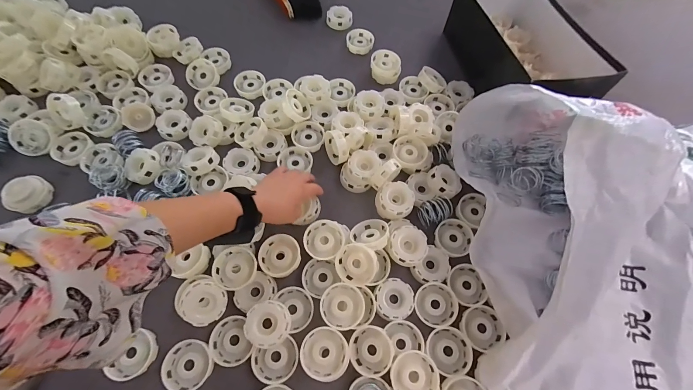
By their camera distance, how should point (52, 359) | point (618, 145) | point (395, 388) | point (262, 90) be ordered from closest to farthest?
point (52, 359), point (618, 145), point (395, 388), point (262, 90)

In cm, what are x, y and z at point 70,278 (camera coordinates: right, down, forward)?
(-21.7, 6.6, 22.9)

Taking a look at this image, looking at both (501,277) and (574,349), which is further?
(501,277)

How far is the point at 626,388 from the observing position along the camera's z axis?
369mm

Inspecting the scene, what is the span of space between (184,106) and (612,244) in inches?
30.56

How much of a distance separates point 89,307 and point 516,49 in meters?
0.867

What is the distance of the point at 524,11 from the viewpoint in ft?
2.279

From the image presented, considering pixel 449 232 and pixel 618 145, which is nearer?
pixel 618 145

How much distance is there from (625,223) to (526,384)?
0.761 feet

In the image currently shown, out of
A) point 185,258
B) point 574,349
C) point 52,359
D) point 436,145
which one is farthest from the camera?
point 436,145

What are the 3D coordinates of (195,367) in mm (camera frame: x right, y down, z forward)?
(-217, 248, 419)

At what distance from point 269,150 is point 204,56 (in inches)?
13.27

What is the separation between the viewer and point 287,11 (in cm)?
75.2

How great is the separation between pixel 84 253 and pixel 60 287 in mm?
29

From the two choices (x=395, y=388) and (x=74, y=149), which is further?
(x=74, y=149)

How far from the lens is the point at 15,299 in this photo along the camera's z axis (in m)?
0.189

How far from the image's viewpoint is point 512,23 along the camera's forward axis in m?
0.711

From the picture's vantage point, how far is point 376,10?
0.822 meters

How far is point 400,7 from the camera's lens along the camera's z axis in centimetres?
80.9

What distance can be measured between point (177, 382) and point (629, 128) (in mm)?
673

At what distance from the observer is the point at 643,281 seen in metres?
0.400

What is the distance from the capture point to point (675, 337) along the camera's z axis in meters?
0.373

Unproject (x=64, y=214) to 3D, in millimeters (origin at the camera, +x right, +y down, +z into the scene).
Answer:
(-242, 17, 250)
